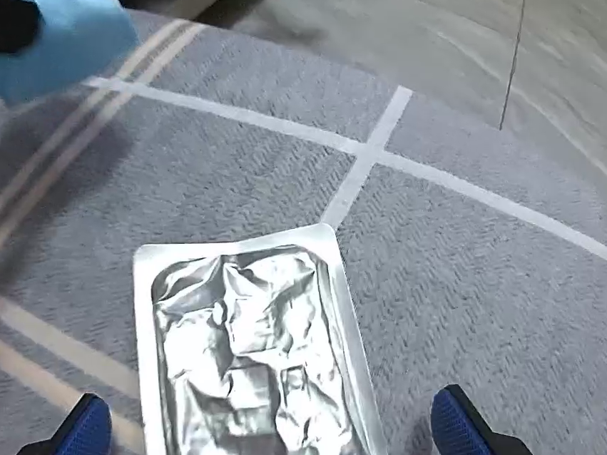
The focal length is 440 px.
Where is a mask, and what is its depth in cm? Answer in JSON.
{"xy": [73, 35], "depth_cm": 11.2}
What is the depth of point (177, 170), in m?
0.164
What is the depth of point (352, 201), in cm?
15.6
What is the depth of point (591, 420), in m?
0.115
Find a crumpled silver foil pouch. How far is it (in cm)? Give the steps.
Position in the image: (262, 391)
Endpoints: (141, 402), (369, 374)
Apparent span = √((369 - 141)² + (402 - 374)²) = 230 px
Actual span ≈ 6.8 cm
Distance = focal length × actual span / apparent span = 440 × 6.8 / 230 = 13.0 cm
